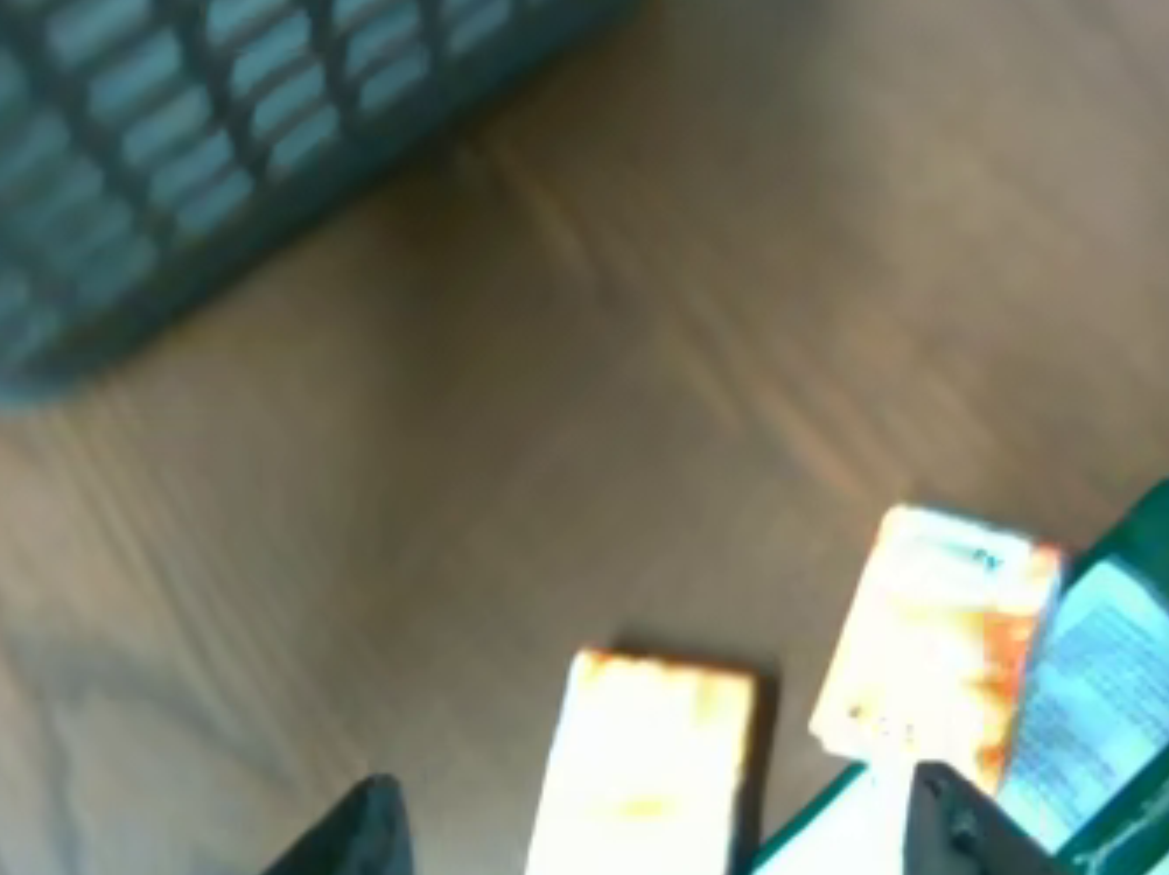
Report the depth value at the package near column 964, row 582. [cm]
32.9
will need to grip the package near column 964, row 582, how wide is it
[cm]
5.1
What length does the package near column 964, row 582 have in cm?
7.3
